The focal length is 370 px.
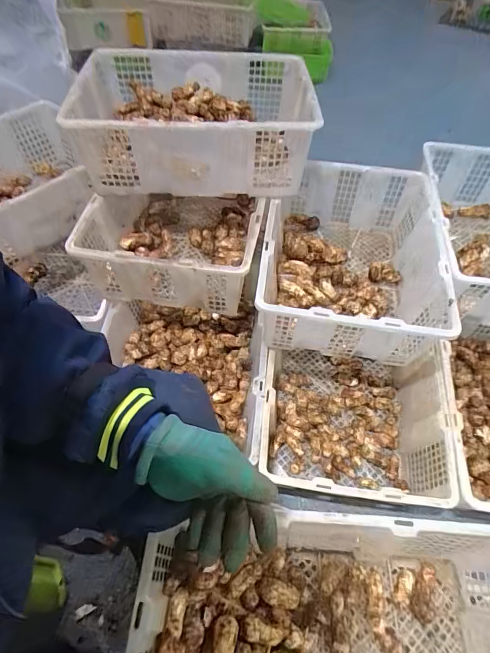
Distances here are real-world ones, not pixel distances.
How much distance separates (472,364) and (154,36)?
1.666m

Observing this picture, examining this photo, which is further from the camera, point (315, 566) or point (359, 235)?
point (359, 235)

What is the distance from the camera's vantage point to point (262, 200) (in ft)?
2.560

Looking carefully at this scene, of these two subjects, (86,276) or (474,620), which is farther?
(86,276)

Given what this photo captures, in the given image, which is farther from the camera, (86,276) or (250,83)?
(86,276)

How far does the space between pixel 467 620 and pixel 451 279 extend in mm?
526

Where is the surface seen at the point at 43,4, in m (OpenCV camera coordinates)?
(-0.528, -0.843, 0.982)

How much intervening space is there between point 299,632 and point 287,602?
37 mm

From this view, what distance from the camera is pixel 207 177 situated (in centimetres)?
72.5

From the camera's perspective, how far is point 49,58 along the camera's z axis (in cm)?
101.6

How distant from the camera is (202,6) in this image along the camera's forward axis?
1408 millimetres

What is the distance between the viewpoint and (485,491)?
0.719m

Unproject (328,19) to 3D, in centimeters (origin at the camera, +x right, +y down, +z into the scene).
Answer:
(38.8, -142.6, 174.0)

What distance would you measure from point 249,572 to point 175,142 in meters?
0.699

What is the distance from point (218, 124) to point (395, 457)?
75.0 cm

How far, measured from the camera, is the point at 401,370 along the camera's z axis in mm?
881

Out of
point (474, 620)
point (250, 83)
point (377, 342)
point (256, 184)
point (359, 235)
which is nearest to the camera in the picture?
point (474, 620)

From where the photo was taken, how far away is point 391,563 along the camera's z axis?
0.582 meters

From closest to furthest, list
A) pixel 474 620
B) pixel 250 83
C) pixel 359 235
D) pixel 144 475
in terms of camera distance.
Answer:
1. pixel 144 475
2. pixel 474 620
3. pixel 250 83
4. pixel 359 235

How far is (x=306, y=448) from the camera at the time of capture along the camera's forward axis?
81.5 centimetres

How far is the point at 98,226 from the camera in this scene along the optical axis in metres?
0.778

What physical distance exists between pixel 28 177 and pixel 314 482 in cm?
104.3

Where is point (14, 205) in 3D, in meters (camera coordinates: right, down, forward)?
(-0.489, -0.256, 0.795)
